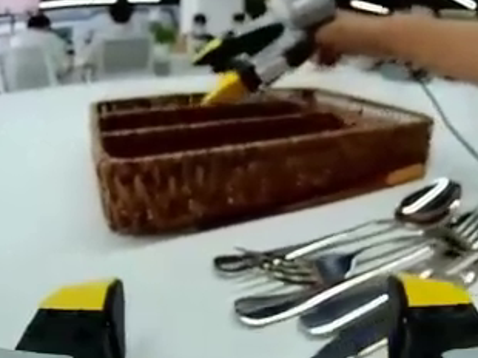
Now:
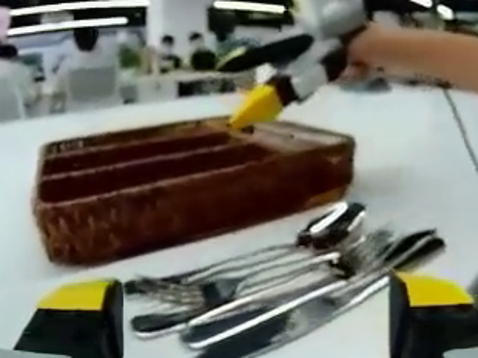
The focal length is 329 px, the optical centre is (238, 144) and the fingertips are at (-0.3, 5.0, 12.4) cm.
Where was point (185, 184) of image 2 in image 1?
[281, 147]
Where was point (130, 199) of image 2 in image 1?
[221, 159]
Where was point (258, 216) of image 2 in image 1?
[345, 190]
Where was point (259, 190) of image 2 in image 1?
[351, 160]
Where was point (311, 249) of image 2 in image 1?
[414, 225]
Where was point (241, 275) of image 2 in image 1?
[351, 250]
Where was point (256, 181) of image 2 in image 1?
[349, 150]
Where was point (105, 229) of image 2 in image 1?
[186, 193]
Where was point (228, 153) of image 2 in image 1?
[308, 121]
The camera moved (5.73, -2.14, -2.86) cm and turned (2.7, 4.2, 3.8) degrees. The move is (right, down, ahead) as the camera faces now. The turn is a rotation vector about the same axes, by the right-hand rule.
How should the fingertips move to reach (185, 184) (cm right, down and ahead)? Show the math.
In image 1: (281, 147)
Lens distortion: small
Corrected for the turn = (281, 147) rotated by (-2.7, -4.2, -3.8) degrees = (257, 160)
Disparity in x = 257 - 185 = 72 px
Pixels from centre = 257 - 238 = 19 px
Depth = (focal length · move right - pixels from centre · move ahead) / disparity = (329 · 5.73 - 19 · (-2.86)) / 72 = (1885.17 - (-54.34)) / 72 = 1939.51 / 72 = 26.9 cm
Right of the camera = (x - centre x) · depth / focal length = (185 - 238) · 26.9 / 329 = -4.3 cm
Down from the camera = (y - centre y) · depth / focal length = (184 - 144) · 26.9 / 329 = 3.3 cm
From the fingertips = (right, down, depth) - fingertips = (-4.3, 3.3, 26.9) - (-0.3, 5.0, 12.4) = (-4.0, -1.7, 14.5) cm
Is that point where the fingertips would close? no
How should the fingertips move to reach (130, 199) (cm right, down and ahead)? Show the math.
In image 1: (221, 159)
Lens distortion: too large to triangulate
Estimated depth ≈ 24.0 cm
Right of the camera ≈ -8.3 cm
Down from the camera ≈ 4.2 cm
From the fingertips = (right, down, depth) - fingertips = (-8.3, 4.2, 24.0) - (-0.3, 5.0, 12.4) = (-8.0, -0.8, 11.6) cm
Is that point where the fingertips would close? no
